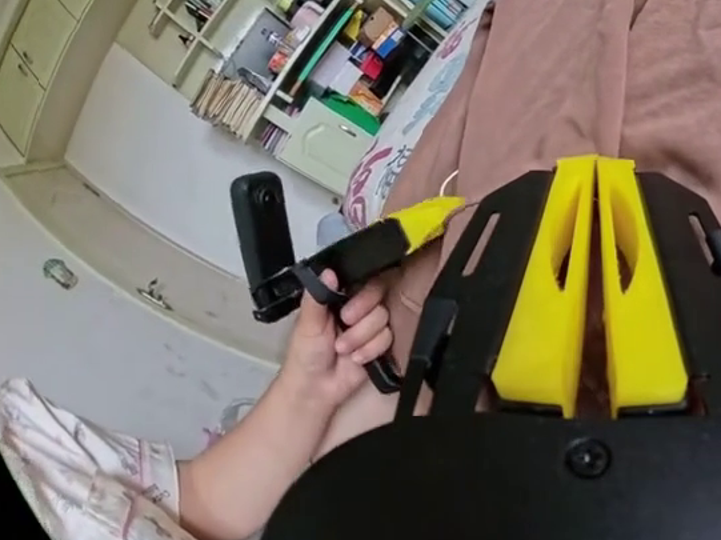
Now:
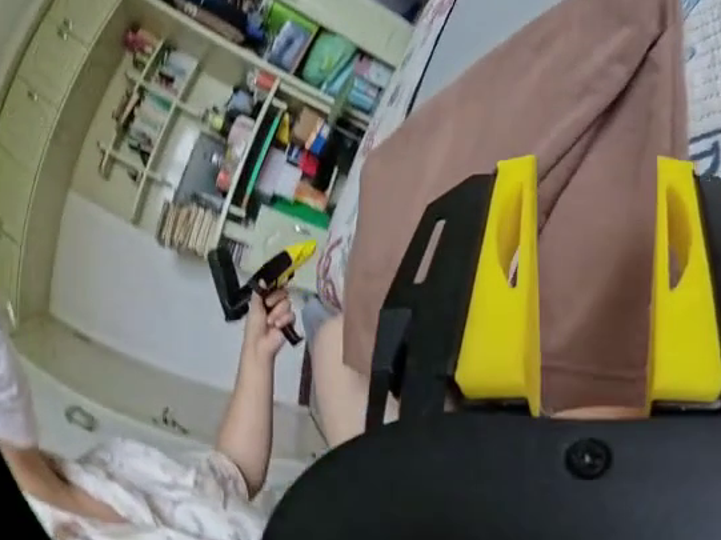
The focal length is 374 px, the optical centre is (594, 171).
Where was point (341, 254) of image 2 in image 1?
[386, 170]
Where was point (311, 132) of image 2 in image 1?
[381, 34]
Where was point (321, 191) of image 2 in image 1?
[378, 96]
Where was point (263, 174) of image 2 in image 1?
[320, 65]
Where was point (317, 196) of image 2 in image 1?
[373, 101]
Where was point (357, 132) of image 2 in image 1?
[430, 44]
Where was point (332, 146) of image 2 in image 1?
[401, 52]
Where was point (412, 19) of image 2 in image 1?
out of view
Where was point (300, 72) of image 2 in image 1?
out of view
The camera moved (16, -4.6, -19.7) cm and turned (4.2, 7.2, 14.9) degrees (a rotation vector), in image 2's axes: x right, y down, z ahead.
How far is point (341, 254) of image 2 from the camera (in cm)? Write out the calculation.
In image 1: (386, 170)
Lens distortion: too large to triangulate
Depth ≈ 69.3 cm
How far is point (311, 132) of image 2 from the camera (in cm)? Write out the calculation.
In image 1: (381, 34)
Lens distortion: too large to triangulate
Depth ≈ 220.3 cm
